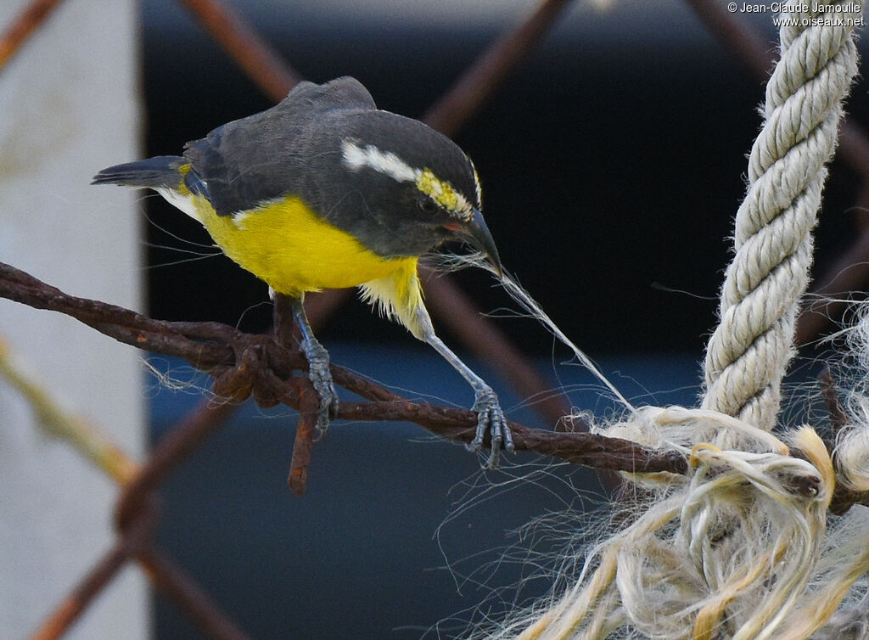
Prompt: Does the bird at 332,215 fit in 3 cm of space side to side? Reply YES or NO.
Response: NO

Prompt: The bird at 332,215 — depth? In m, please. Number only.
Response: 0.315

